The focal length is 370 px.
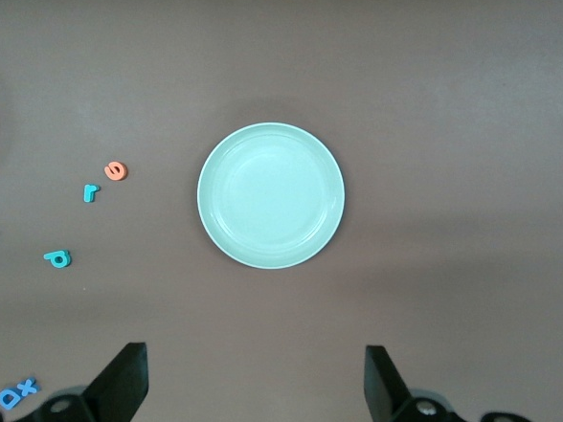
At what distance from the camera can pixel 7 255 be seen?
539 millimetres

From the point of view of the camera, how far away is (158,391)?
0.57m

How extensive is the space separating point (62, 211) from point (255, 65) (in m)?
0.34

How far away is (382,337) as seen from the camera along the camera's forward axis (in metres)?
0.56

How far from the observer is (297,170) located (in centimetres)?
51.6

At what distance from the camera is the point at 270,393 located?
56.8 cm

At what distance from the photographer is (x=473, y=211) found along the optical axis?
0.53 meters

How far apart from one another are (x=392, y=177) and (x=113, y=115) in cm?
39.6

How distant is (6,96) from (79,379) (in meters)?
0.43

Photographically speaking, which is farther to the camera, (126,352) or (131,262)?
(131,262)

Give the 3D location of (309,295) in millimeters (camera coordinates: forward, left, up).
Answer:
(546, -42, -125)

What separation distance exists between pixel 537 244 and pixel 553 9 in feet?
1.05

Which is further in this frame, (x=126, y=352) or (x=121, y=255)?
(x=121, y=255)

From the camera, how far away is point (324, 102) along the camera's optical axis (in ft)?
1.67

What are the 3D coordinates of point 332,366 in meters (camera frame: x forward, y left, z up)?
(0.561, -0.079, -0.240)

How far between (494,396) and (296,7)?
0.65 metres

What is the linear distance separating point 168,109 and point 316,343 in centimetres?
40.0

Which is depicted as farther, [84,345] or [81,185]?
[84,345]

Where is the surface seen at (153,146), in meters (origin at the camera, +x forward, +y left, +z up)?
(0.517, 0.178, 0.089)

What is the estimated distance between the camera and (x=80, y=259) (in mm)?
540

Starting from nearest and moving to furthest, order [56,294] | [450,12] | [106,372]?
[106,372], [450,12], [56,294]

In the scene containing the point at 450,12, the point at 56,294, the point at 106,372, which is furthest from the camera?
the point at 56,294

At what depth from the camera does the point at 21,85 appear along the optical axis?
1.660 feet
